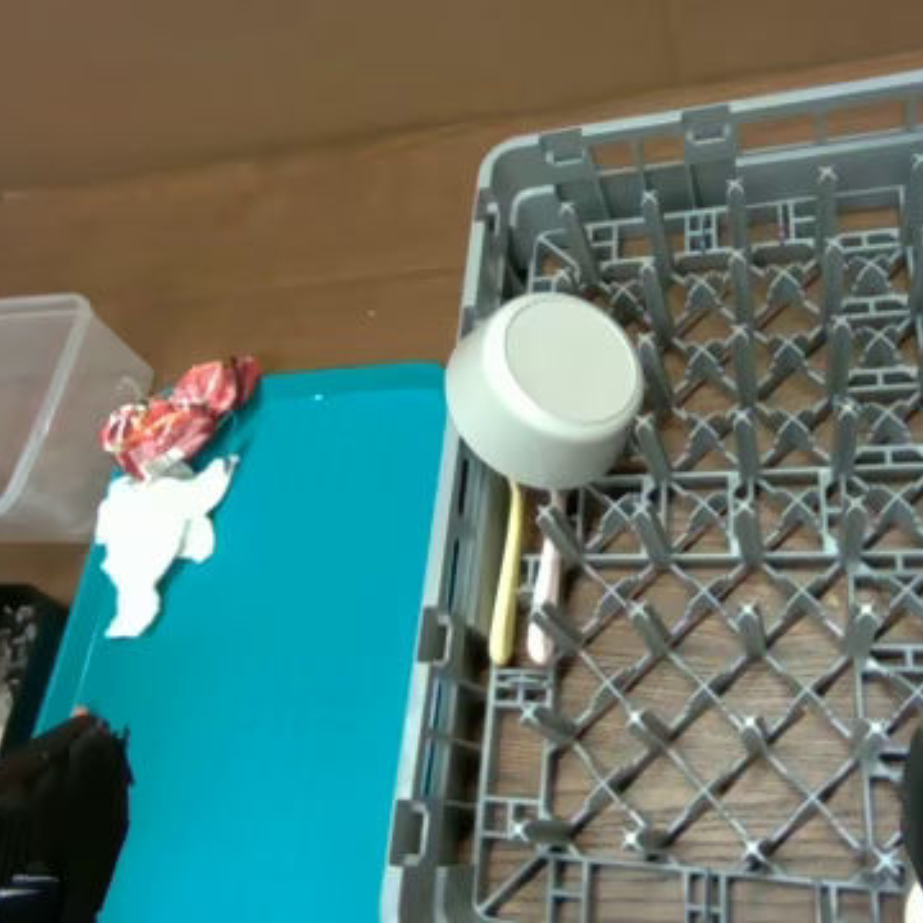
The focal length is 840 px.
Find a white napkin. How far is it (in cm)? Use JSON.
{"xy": [152, 529], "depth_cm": 62.2}
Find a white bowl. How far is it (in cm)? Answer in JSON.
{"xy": [547, 385], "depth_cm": 45.1}
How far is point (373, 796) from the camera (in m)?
0.501
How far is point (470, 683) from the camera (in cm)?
46.2
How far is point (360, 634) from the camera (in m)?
0.549
